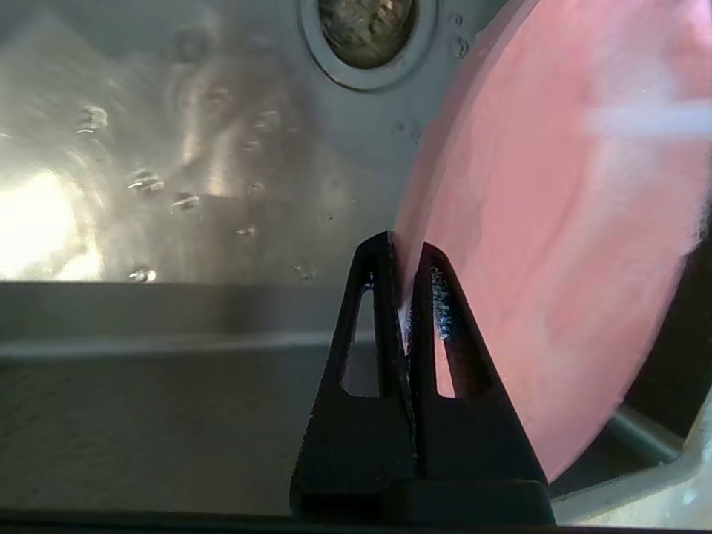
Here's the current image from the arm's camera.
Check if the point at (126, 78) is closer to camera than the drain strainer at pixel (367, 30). yes
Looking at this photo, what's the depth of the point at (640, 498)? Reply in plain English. Around 0.359 m.
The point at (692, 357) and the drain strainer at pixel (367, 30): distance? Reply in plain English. About 0.364 m.
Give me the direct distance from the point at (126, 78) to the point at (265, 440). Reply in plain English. It comes to 0.241 m.
